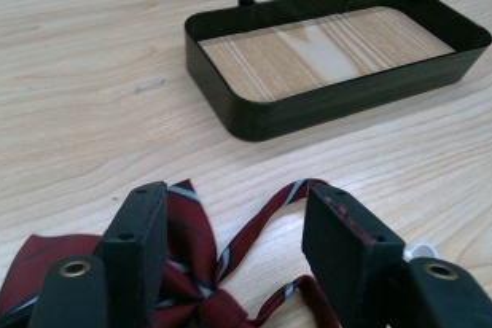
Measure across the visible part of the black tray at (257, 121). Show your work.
Physical size ~ 20.6 cm
Edges: (198, 83), (484, 28)
Apparent size = sqrt((484 - 198)**2 + (83 - 28)**2) = 291 px
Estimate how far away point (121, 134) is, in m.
0.207
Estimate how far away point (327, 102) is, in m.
0.203
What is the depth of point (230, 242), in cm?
15.8
